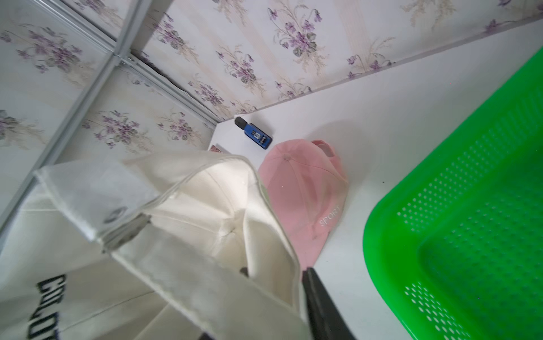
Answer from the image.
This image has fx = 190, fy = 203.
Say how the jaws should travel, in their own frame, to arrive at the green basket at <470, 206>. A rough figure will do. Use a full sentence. It's 10 in to the right, 2 in down and 5 in forward in the gripper's frame.
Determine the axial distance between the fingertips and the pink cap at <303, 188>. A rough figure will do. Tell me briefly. 8 in along the approach axis.
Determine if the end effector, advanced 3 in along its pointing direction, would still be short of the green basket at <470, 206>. Yes
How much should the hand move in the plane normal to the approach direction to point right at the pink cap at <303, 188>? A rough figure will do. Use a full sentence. The gripper should go 2 in to the right and 3 in down.
